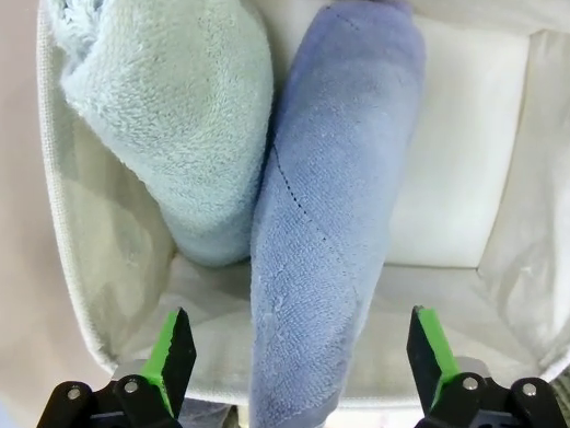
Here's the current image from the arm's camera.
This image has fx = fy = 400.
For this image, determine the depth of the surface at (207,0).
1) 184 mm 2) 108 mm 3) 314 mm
2
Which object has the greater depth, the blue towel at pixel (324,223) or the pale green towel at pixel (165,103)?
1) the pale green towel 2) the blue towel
2
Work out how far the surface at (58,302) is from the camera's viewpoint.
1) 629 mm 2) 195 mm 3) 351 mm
3
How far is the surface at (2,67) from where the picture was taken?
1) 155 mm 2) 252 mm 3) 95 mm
2
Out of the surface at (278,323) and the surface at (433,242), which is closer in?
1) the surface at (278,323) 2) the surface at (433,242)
1
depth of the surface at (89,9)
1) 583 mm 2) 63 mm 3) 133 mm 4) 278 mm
2
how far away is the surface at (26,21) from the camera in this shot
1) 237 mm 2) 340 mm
1
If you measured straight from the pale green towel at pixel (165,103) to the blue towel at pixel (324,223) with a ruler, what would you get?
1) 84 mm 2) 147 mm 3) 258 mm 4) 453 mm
1
